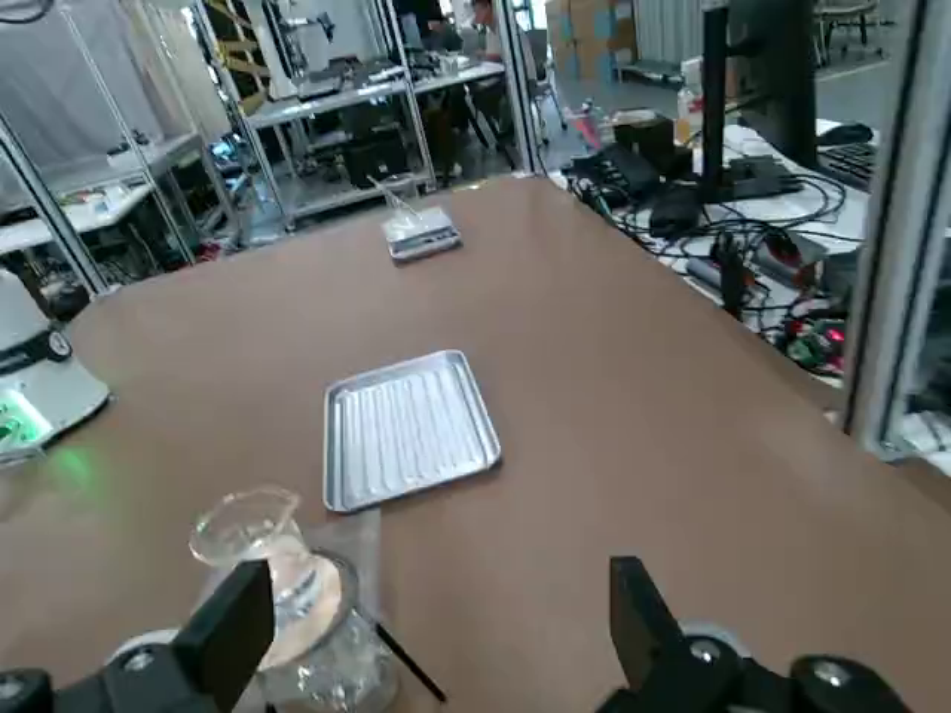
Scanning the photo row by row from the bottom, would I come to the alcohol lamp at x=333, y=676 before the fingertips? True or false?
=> True.
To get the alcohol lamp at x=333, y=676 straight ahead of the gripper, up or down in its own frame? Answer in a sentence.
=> For pointing at the alcohol lamp at x=333, y=676, the required vertical shift in gripper coordinates is down.
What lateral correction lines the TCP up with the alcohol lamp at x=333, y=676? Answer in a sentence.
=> Seen from the wrist camera, the alcohol lamp at x=333, y=676 is offset from the fingertips by 3.7 in to the left.
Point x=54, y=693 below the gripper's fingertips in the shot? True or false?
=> True.
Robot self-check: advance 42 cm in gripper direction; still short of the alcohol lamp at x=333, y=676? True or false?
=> False.
